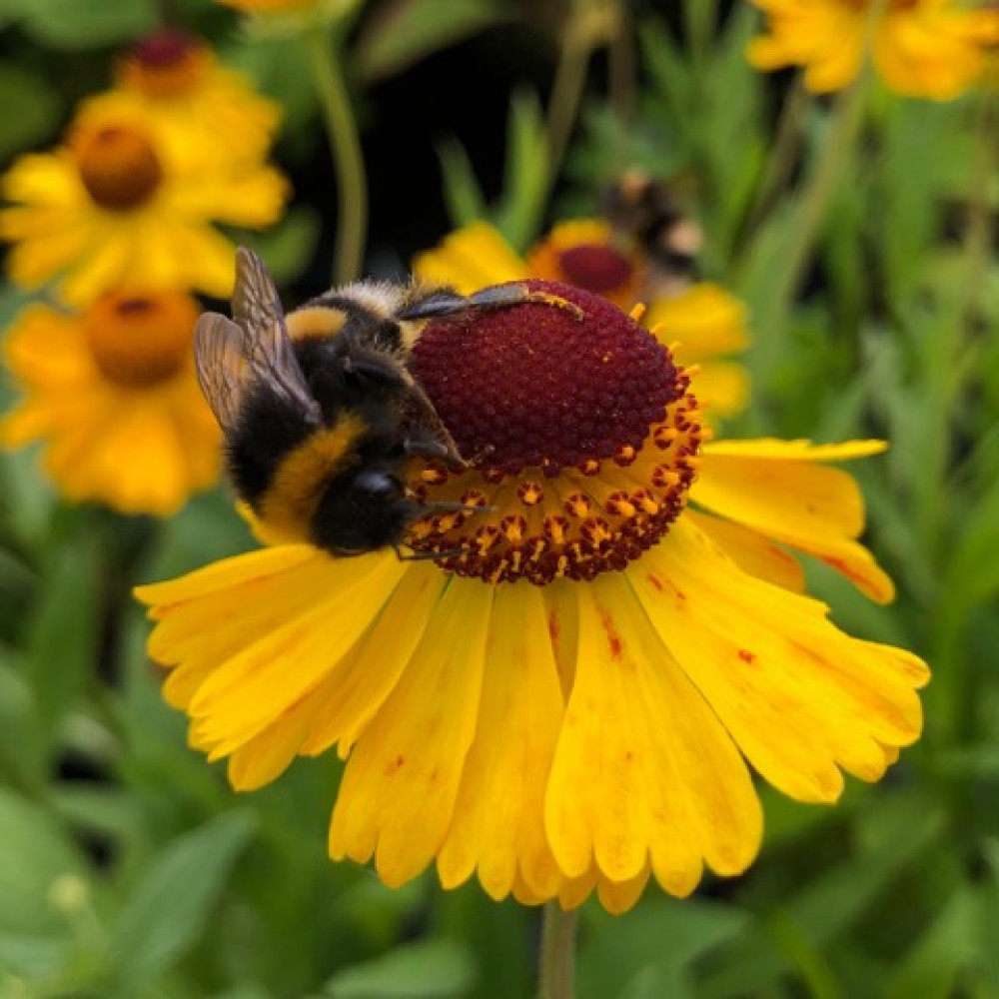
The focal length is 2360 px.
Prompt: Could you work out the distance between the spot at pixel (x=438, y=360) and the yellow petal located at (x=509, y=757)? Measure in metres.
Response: They're about 0.027 m apart.

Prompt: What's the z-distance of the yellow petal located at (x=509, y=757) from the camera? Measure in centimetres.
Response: The camera is 15.3 cm from the yellow petal located at (x=509, y=757).

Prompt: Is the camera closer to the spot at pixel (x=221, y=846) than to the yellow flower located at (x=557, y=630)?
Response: no

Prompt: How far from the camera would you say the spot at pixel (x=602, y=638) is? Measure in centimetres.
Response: 15.7 cm from the camera.

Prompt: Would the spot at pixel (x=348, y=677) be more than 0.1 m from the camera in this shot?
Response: yes

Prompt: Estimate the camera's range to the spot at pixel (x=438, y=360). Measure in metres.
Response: Roughly 0.158 m from the viewpoint.

